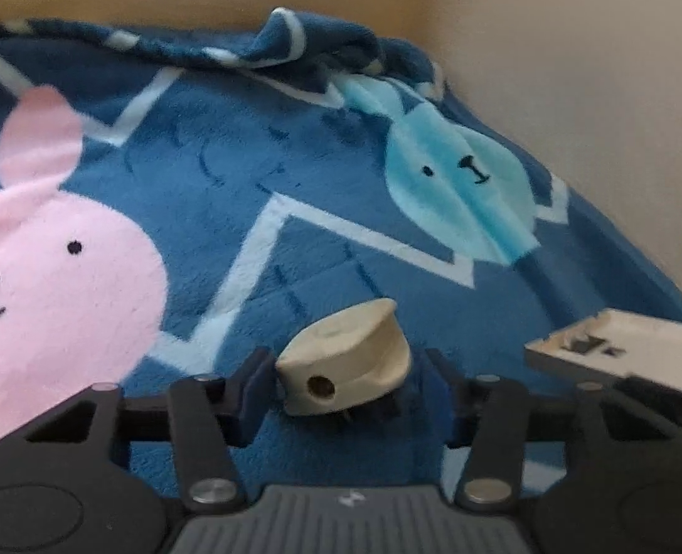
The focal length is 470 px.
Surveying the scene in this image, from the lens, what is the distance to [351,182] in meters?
0.280

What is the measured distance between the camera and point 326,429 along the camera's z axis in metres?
0.166

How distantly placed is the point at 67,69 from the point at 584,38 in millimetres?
362

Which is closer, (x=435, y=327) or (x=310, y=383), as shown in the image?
(x=310, y=383)

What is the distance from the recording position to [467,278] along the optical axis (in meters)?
0.253

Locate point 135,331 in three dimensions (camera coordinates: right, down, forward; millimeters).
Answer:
(-79, 22, 167)

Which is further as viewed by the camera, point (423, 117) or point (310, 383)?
point (423, 117)

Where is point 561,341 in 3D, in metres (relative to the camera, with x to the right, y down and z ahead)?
(0.107, 0.033, 0.209)

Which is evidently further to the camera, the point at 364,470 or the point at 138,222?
the point at 138,222

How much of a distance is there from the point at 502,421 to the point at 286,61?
0.943 ft

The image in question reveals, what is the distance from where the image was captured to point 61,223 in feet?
0.614

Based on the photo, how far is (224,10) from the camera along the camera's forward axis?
0.304 metres

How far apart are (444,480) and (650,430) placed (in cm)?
10.7

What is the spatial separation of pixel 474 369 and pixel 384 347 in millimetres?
80

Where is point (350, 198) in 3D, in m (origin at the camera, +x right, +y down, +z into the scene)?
(0.005, -0.045, 0.269)

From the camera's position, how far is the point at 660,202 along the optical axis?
0.896 ft

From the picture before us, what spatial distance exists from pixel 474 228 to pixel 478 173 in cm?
4.1

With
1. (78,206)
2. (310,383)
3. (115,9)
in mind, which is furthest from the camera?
(115,9)

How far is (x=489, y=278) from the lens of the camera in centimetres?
25.9

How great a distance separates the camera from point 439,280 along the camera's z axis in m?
0.246

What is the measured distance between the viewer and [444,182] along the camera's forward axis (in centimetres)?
29.2

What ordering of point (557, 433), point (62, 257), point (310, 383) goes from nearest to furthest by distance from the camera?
point (557, 433), point (310, 383), point (62, 257)

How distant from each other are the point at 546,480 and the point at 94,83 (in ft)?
1.057
